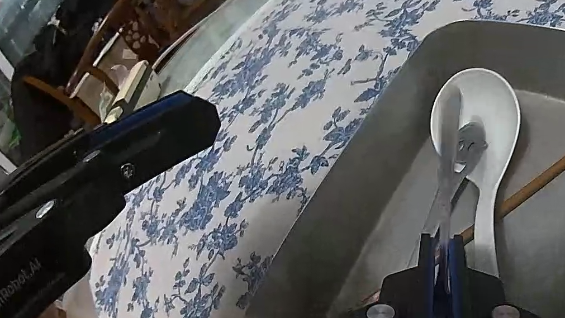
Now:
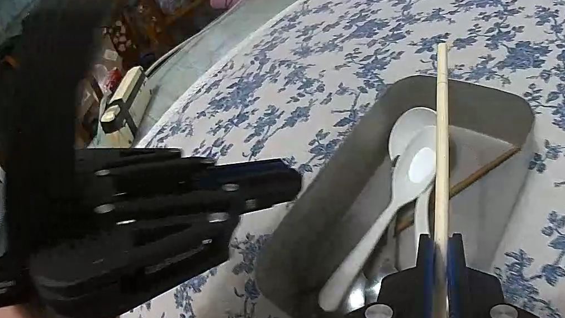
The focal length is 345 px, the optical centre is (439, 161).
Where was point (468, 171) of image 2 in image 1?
[553, 157]
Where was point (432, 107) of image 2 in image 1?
[490, 67]
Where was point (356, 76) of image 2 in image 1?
[382, 36]
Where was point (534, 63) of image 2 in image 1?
out of view
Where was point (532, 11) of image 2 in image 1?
out of view
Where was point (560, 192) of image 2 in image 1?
out of view
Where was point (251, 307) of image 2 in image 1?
out of view
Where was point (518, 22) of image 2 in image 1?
out of view
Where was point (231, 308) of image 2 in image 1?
out of view
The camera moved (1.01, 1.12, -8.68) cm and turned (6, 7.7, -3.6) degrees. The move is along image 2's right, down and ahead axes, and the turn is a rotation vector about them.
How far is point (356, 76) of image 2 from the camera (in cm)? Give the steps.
Same point in image 1: (382, 36)
Lens distortion: too large to triangulate
Estimated depth ≈ 38.4 cm
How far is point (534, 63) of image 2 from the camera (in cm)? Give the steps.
Same point in image 1: out of view, so can't triangulate
Estimated depth ≈ 36.2 cm
